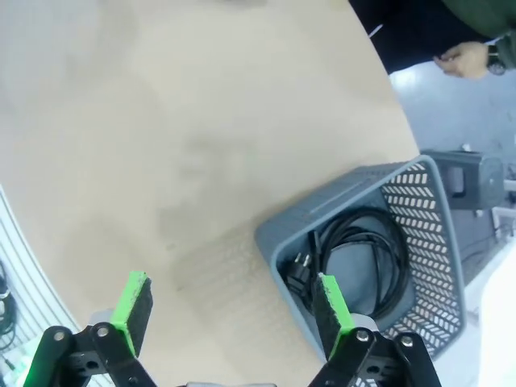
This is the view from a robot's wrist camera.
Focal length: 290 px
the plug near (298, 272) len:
5.4 centimeters
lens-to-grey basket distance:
35.7 centimeters
